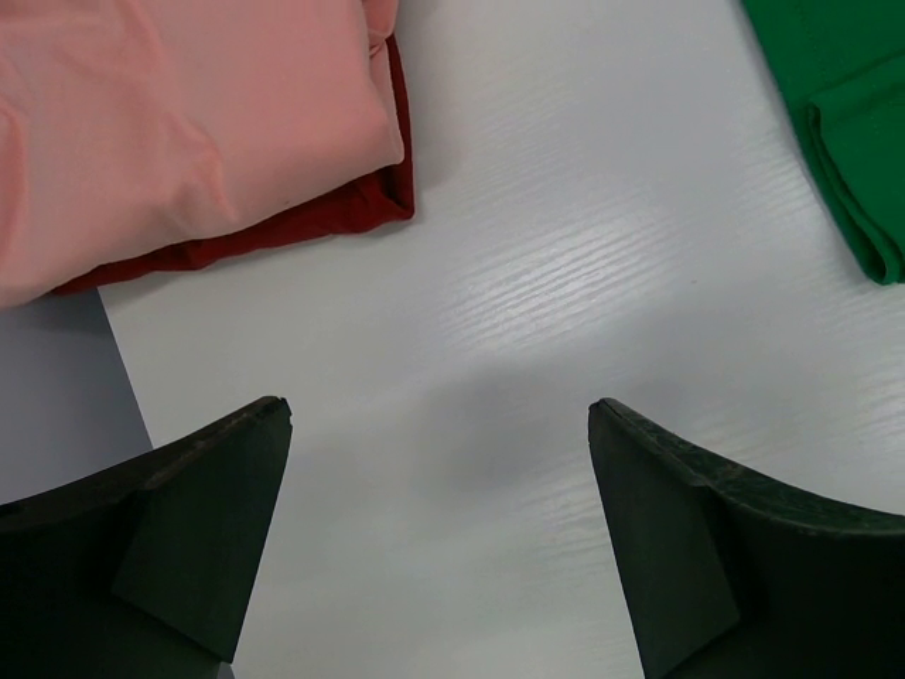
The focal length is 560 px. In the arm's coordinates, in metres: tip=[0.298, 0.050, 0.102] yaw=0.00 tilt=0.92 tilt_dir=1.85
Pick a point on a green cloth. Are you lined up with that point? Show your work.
Green cloth: at (835, 53)
Going straight down, the gripper lands at: (514, 381)
Offset right in the picture ≈ 0.114 m
Offset up in the picture ≈ 0.116 m
Picture right, in the arm's axes = (cos(yaw), sin(yaw)) = (cos(0.00), sin(0.00)) = (1.000, 0.000)
Picture up, in the arm's axes = (-sin(yaw), cos(yaw)) = (0.000, 1.000)
Move = offset right · picture right + offset up · picture up = 0.114 · (1.000, 0.000) + 0.116 · (0.000, 1.000) = (0.114, 0.116) m
Goal = tip + move = (0.298, 0.050) + (0.114, 0.116) = (0.412, 0.166) m
Length of the move = √(0.114² + 0.116²) = 0.163 m
Lined up (within 0.02 m)? 0.163 ≥ 0.02, so no
